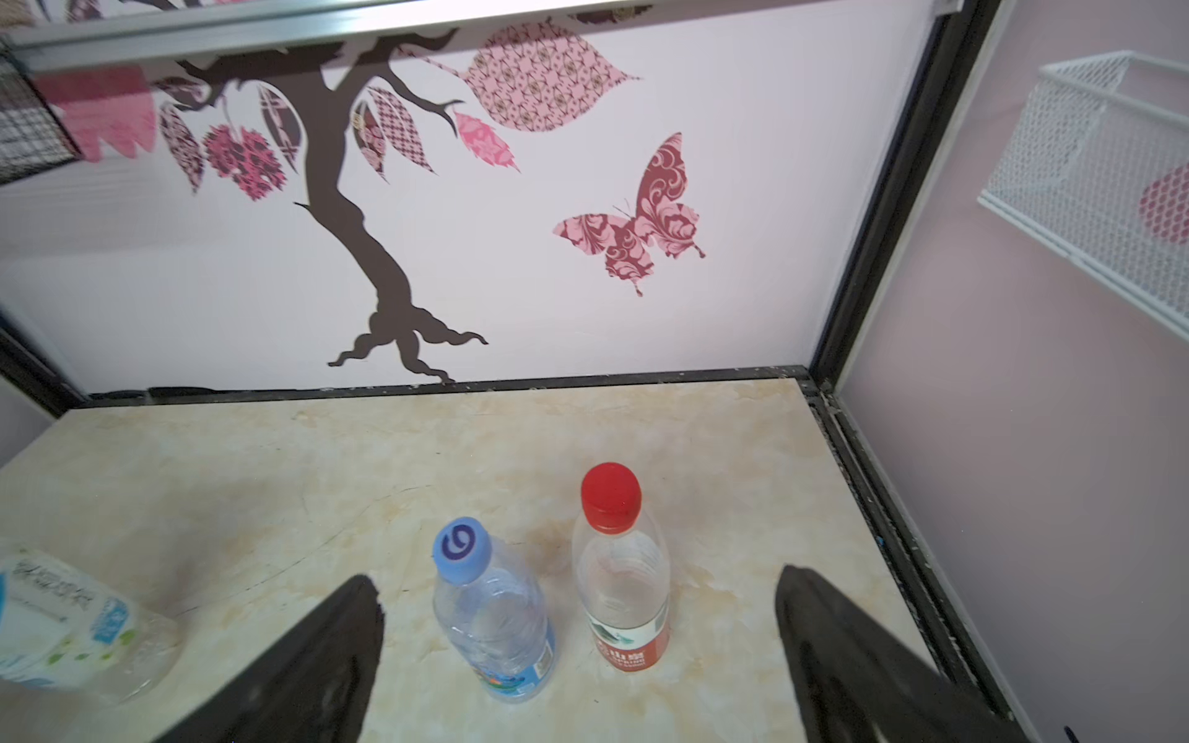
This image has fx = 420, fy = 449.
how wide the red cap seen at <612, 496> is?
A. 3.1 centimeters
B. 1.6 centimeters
A.
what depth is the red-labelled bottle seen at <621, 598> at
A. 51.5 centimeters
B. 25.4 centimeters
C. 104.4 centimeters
B.
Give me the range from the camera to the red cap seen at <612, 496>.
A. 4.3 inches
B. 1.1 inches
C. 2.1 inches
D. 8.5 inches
D.
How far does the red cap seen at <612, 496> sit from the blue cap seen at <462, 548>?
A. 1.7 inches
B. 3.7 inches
B.
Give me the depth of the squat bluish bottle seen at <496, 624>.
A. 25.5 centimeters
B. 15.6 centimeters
A.
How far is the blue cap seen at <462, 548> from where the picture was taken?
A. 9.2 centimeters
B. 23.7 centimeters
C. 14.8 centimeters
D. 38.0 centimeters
B.
